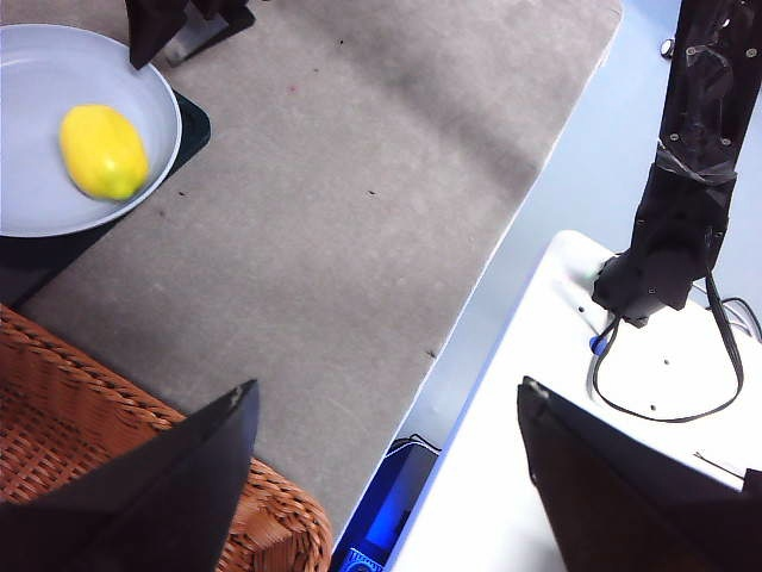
Question: If you covered the half of the photo that does show the lemon, which half would stay visible, right or left?
A: left
B: right
Answer: B: right

Question: With pixel columns counted from the left edge, is the centre column minus the lemon's column positive or negative?
A: negative
B: positive
Answer: B: positive

